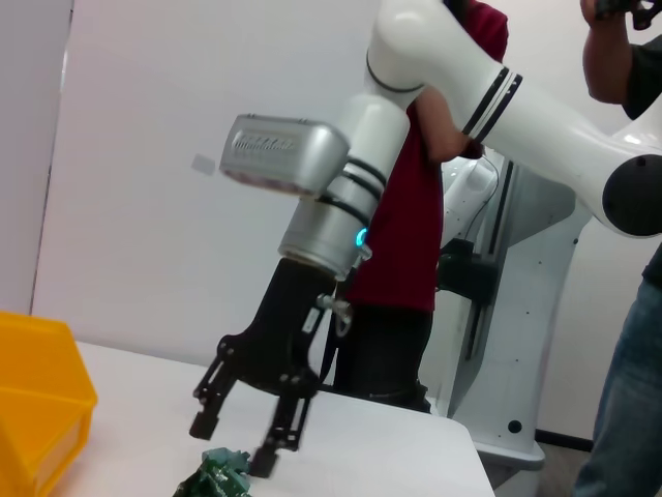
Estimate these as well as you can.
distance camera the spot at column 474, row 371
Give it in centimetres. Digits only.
206.4
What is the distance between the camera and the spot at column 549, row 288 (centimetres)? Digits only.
201.9
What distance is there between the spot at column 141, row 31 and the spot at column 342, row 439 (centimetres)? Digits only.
56.8
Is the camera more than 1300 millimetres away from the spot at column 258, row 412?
No
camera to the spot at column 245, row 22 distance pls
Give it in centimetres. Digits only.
82.2
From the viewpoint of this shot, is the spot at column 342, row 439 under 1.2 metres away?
Yes
